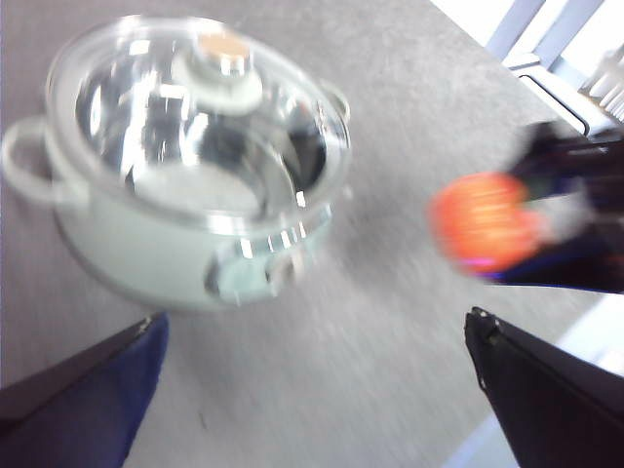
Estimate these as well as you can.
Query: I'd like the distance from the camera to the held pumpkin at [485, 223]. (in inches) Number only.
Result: 11.2
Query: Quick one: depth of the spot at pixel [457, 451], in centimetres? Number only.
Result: 40.8
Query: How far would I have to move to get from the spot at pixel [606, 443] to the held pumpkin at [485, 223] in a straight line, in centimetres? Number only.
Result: 21.7
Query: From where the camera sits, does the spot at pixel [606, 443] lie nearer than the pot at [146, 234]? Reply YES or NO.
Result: YES
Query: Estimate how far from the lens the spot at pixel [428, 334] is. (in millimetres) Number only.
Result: 476
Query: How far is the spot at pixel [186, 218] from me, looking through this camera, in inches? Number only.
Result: 11.7
